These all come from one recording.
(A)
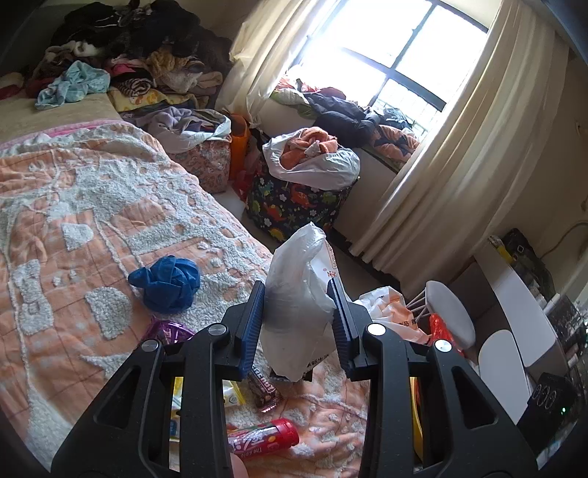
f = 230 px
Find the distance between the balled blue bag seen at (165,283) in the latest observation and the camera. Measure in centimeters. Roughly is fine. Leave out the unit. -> 20
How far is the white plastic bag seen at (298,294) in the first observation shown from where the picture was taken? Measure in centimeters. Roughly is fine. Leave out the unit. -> 10
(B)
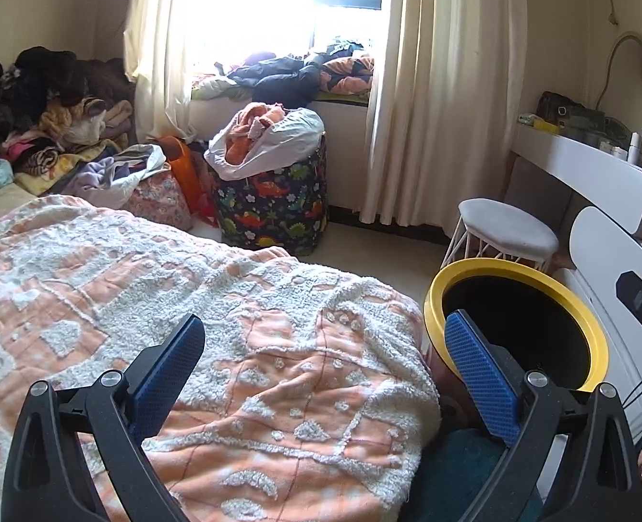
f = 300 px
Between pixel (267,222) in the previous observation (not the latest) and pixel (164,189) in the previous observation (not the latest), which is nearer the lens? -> pixel (164,189) in the previous observation (not the latest)
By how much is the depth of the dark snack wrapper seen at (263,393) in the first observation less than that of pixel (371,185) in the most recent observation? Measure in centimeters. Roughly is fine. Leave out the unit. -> 111
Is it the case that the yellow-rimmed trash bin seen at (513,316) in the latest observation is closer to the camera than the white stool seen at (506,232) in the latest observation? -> yes
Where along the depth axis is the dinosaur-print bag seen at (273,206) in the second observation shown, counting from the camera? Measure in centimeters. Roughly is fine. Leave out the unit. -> 116
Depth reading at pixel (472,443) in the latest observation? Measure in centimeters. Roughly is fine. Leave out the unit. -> 22
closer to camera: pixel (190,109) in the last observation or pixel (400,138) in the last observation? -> pixel (400,138) in the last observation
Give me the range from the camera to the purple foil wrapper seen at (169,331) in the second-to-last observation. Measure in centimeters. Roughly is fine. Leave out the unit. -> 18
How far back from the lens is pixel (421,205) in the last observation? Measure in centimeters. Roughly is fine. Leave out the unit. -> 136
